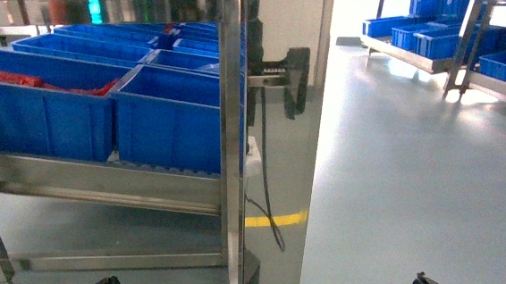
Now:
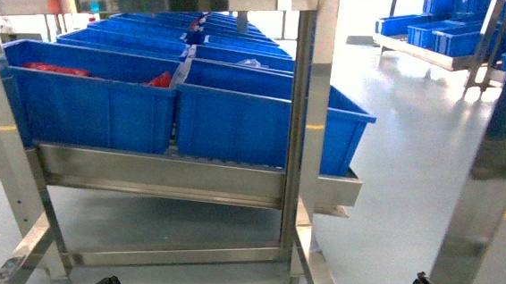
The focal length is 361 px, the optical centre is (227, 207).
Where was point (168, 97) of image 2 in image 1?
[104, 106]
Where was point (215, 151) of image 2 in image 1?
[155, 158]
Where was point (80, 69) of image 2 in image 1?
[30, 75]
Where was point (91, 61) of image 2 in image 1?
[43, 67]
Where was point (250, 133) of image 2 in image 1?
[189, 140]
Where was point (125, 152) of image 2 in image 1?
[63, 159]
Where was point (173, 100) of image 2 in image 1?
[111, 108]
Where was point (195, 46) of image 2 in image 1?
[158, 51]
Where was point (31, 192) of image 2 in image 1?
out of view
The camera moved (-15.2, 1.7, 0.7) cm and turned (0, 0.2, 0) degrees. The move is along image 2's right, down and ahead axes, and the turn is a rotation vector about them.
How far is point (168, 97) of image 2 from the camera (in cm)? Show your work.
Same point in image 1: (104, 106)
Lens distortion: small
Corrected for the turn = (104, 106) rotated by (0, -0.2, 0) degrees = (103, 106)
Parallax in x = 103 - 168 = -65 px
Pixels from centre = 103 - 227 = -124 px
Depth = (focal length * move right - pixels from centre * move ahead) / parallax = (361 * (-15.2) - (-124) * 0.7) / (-65) = (-5487.2 - (-86.8)) / (-65) = -5400.4 / (-65) = 83.1 cm
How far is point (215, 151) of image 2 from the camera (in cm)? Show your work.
Same point in image 1: (155, 158)
Lens distortion: small
Corrected for the turn = (155, 158) rotated by (0, -0.2, 0) degrees = (154, 158)
Parallax in x = 154 - 215 = -61 px
Pixels from centre = 154 - 227 = -73 px
Depth = (focal length * move right - pixels from centre * move ahead) / parallax = (361 * (-15.2) - (-73) * 0.7) / (-61) = (-5487.2 - (-51.1)) / (-61) = -5436.1 / (-61) = 89.1 cm
